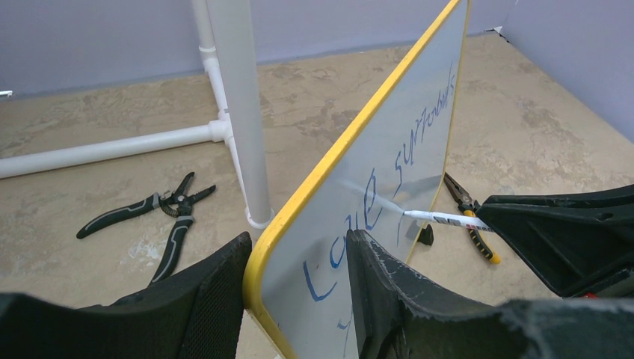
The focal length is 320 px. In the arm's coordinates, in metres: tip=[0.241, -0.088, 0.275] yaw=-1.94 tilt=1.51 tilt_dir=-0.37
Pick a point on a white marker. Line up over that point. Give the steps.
White marker: at (463, 221)
Going straight down, the gripper lands at: (304, 235)
Gap right in the image ≈ 0.138 m
Gap up in the image ≈ 0.070 m
Image right, in the arm's axes = (cos(yaw), sin(yaw)) = (cos(-1.94), sin(-1.94)) = (-0.361, -0.933)
Image up, in the arm's axes = (-sin(yaw), cos(yaw)) = (0.933, -0.361)
Move = gap right * image right + gap up * image up = 0.138 * (-0.361, -0.933) + 0.070 * (0.933, -0.361) = (0.015, -0.154) m
Goal = tip + move = (0.241, -0.088) + (0.015, -0.154) = (0.256, -0.242) m
Distance to move = sqrt(0.015^2 + (-0.154)^2) = 0.155 m
Already lined up (within 0.02 m)? 0.155 >= 0.02, so no
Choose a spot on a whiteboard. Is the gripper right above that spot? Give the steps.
Whiteboard: at (379, 168)
Going straight down, the gripper lands at: (304, 235)
Gap right in the image ≈ 0.048 m
Gap up in the image ≈ 0.066 m
Image right, in the arm's axes = (cos(yaw), sin(yaw)) = (cos(-1.94), sin(-1.94)) = (-0.361, -0.933)
Image up, in the arm's axes = (-sin(yaw), cos(yaw)) = (0.933, -0.361)
Move = gap right * image right + gap up * image up = 0.048 * (-0.361, -0.933) + 0.066 * (0.933, -0.361) = (0.044, -0.069) m
Goal = tip + move = (0.241, -0.088) + (0.044, -0.069) = (0.285, -0.157) m
Distance to move = sqrt(0.044^2 + (-0.069)^2) = 0.082 m
Lined up (within 0.02 m)? 0.082 >= 0.02, so no
